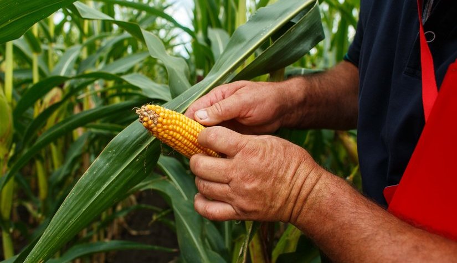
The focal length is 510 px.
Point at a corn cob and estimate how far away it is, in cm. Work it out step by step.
Location: (173, 129)
Edge pixels: (137, 108), (219, 156)
Size in pixels = √((219 - 137)² + (156 - 108)²) = 95 px
Real size ≈ 9.5 cm
Depth = focal length × real size / size in pixels = 510 × 9.5 / 95 = 51.0 cm
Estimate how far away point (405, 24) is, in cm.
61.3
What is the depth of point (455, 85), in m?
0.479
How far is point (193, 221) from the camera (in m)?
0.670
